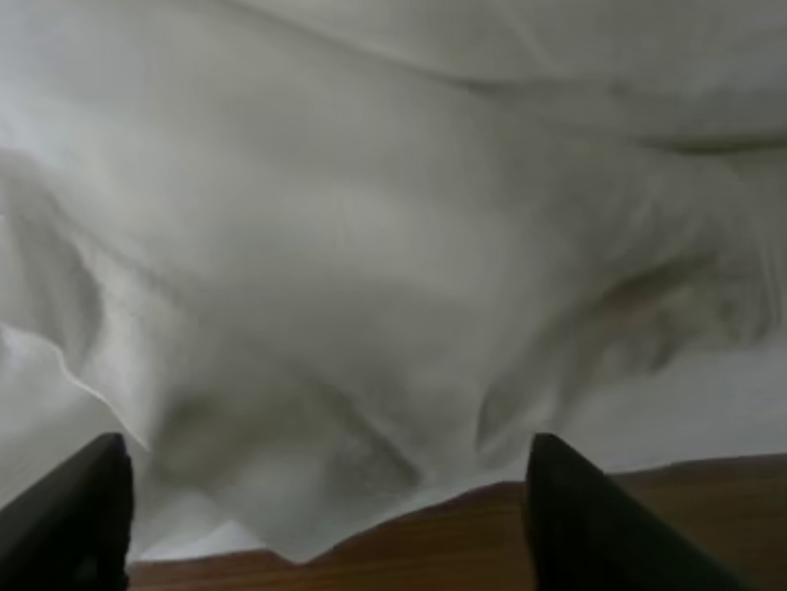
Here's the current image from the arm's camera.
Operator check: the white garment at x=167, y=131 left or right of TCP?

left

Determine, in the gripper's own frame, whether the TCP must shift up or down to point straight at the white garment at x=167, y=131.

up

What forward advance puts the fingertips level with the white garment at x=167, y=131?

4.0 centimetres

